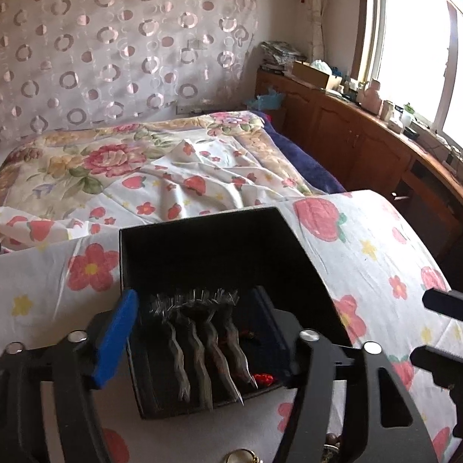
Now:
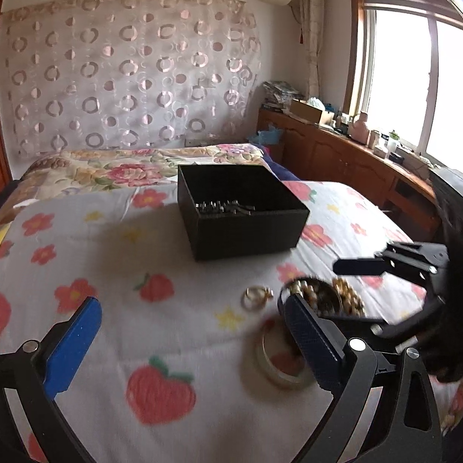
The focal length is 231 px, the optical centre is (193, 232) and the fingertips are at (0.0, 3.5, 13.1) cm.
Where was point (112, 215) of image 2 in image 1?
[41, 305]
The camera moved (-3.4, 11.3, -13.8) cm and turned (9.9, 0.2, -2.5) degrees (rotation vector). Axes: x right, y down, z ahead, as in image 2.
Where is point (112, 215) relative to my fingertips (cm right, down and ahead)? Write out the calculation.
Match in image 1: (41, 305)
Lens distortion: too large to triangulate
Depth by eye: about 29.5 cm
Right of the camera: about -11.0 cm
Down from the camera: about -2.2 cm
Offset = (right, down, depth) - fingertips = (-11.0, -2.2, 29.5) - (0.0, 3.5, 13.1) = (-11.0, -5.7, 16.4) cm
Would the fingertips close on that exact spot? no
